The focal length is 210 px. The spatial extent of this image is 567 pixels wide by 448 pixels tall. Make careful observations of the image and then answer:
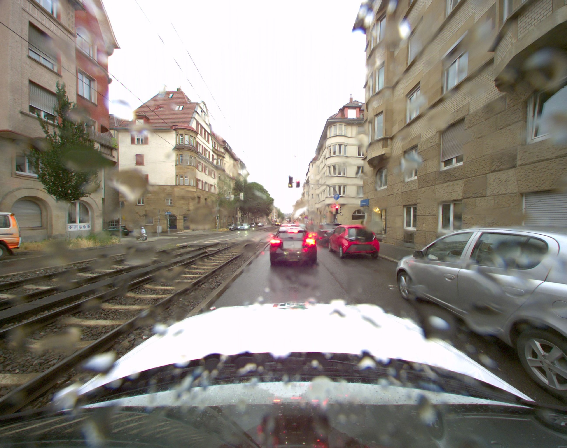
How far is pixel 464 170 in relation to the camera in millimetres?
8193

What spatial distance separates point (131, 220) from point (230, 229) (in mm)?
16777

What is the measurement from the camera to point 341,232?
31.9 feet

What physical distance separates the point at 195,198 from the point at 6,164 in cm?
2479

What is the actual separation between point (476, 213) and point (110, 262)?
544 inches

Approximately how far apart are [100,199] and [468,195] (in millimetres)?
25064

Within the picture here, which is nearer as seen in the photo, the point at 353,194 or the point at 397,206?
the point at 397,206

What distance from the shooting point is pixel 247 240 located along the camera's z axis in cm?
1869

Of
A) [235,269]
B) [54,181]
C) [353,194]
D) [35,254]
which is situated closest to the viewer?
[235,269]

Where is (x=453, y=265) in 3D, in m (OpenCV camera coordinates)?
(2.37, 0.60, 3.04)

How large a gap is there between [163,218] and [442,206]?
3685 centimetres

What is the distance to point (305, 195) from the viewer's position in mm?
73087

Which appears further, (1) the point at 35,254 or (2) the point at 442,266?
(1) the point at 35,254

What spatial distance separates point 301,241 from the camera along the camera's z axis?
7.70 m

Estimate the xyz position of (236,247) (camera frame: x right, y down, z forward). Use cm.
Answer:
(-351, 169, 1471)

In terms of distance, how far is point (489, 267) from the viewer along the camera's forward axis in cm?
248

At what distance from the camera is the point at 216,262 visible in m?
9.11

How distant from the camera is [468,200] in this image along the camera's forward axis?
8011mm

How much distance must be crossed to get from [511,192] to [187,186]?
36.4 meters

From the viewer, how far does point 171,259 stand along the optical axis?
9.37m

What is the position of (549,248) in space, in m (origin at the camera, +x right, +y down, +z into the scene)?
(2.47, 0.24, 2.00)

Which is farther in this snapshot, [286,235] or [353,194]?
[353,194]

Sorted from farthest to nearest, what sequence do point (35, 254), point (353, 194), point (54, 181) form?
point (353, 194) → point (54, 181) → point (35, 254)
